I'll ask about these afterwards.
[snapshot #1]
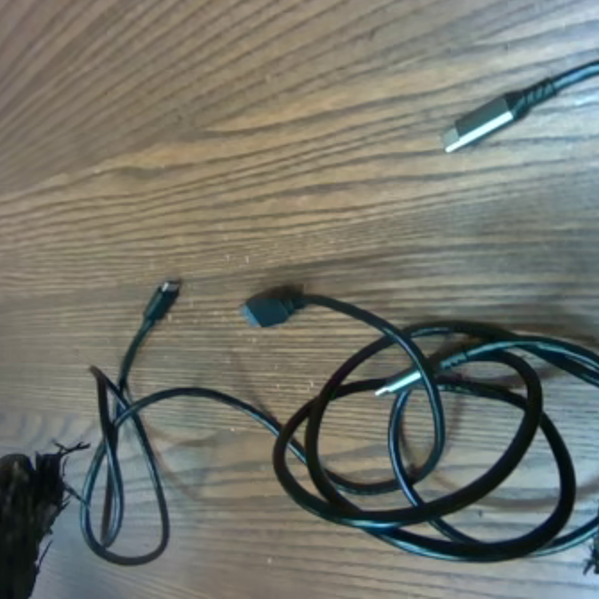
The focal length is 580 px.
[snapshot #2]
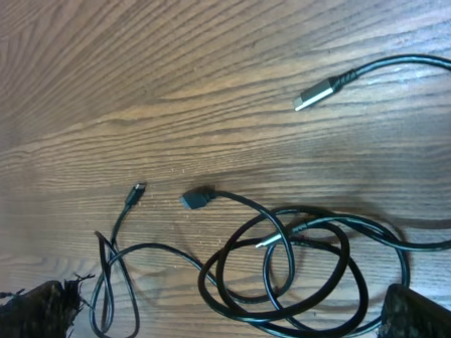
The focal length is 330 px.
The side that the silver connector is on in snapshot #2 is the right.
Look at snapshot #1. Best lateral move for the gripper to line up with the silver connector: right.
